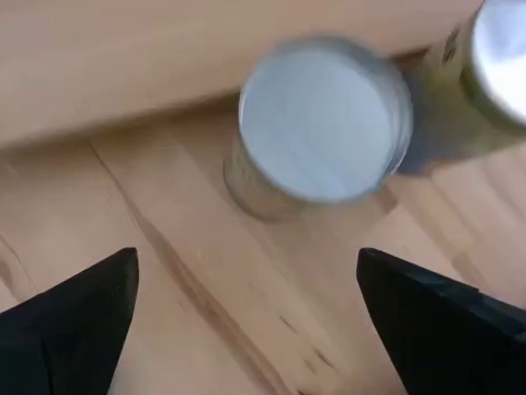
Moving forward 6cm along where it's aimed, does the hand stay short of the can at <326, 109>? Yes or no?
No

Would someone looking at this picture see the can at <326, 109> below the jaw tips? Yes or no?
No

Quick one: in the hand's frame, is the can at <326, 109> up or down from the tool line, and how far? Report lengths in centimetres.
Up by 4.0cm

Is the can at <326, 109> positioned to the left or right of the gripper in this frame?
Right

